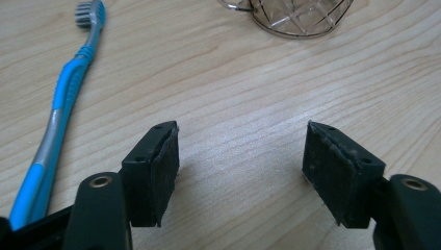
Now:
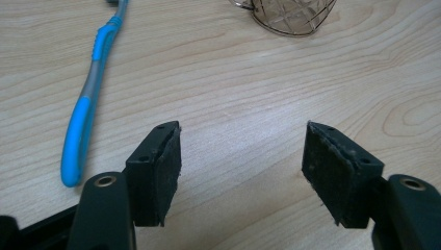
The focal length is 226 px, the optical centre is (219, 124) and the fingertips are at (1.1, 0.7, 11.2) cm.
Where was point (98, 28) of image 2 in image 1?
[64, 65]
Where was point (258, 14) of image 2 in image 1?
[258, 15]
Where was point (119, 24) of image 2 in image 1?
[89, 55]
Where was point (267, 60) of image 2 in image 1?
[273, 77]
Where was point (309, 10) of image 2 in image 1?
[326, 2]
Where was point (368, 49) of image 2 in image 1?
[412, 41]
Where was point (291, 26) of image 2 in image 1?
[302, 26]
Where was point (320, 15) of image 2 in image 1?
[342, 5]
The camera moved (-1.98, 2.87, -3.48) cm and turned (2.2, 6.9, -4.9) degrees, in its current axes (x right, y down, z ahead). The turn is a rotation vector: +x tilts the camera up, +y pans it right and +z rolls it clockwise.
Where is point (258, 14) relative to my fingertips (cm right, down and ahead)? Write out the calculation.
Match in image 1: (258, 15)
Lens distortion: small
Corrected for the turn = (258, 15) rotated by (-2.2, -6.9, 4.9) degrees = (238, 30)
Parallax in x = 238 − 258 = -20 px
Pixels from centre = 238 − 219 = 19 px
Depth = (focal length × move right − pixels from centre × move ahead) / parallax = (226 × (-1.98) − 19 × (-3.48)) / (-20) = (-447.48 − (-66.12)) / (-20) = -381.36 / (-20) = 19.1 cm
Right of the camera = (x − centre x) × depth / focal length = (258 − 219) × 19.1 / 226 = 3.3 cm
Down from the camera = (y − centre y) × depth / focal length = (14 − 124) × 19.1 / 226 = -9.3 cm
From the fingertips = (right, down, depth) − fingertips = (3.3, -9.3, 19.1) − (1.1, 0.7, 11.2) = (2.2, -10.0, 7.9) cm
Would closing now pinch that exact spot? no
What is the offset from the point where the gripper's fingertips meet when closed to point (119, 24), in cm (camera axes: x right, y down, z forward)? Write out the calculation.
Match in image 1: (89, 55)
Lens distortion: small
Corrected for the turn = (89, 55) rotated by (-2.2, -6.9, 4.9) degrees = (59, 47)
Parallax in x = 59 − 119 = -60 px
Pixels from centre = 59 − 219 = -160 px
Depth = (focal length × move right − pixels from centre × move ahead) / parallax = (226 × (-1.98) − (-160) × (-3.48)) / (-60) = (-447.48 − 556.8) / (-60) = -1004.28 / (-60) = 16.7 cm
Right of the camera ≈ -7.5 cm
Down from the camera ≈ -7.5 cm
From the fingertips = (right, down, depth) − fingertips = (-7.5, -7.5, 16.7) − (1.1, 0.7, 11.2) = (-8.6, -8.2, 5.5) cm
Would closing now pinch that exact spot? no
